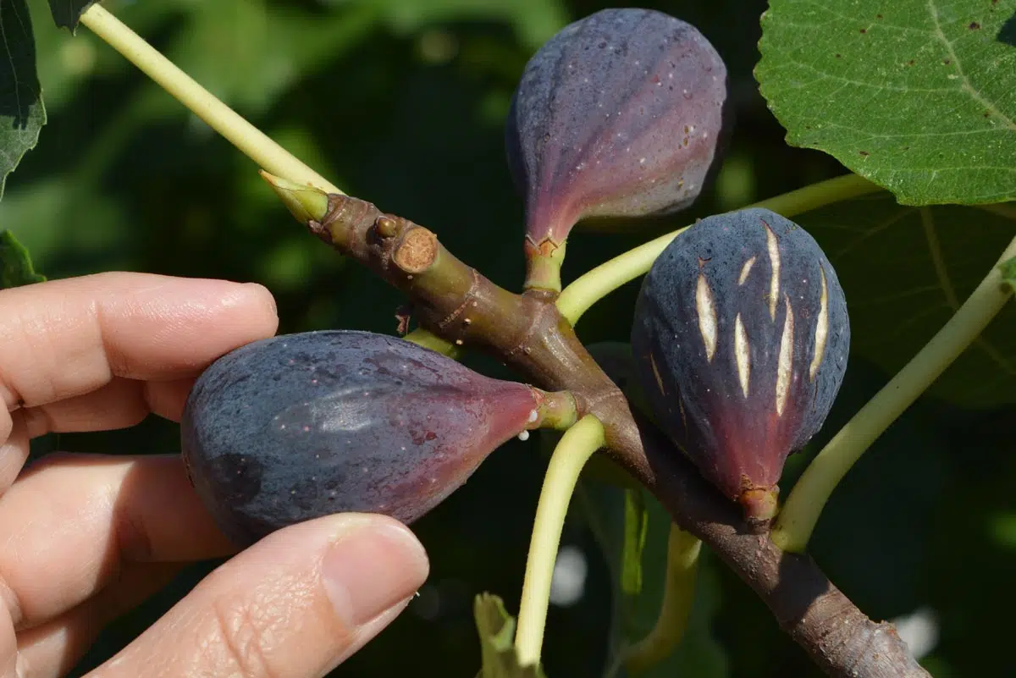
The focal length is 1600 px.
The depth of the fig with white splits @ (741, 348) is 0.250 meters.
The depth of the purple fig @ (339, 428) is 0.249 meters.
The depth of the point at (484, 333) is 0.273 meters.
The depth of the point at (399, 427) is 0.253 meters.
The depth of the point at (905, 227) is 0.320 meters.
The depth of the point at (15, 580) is 0.340 meters.
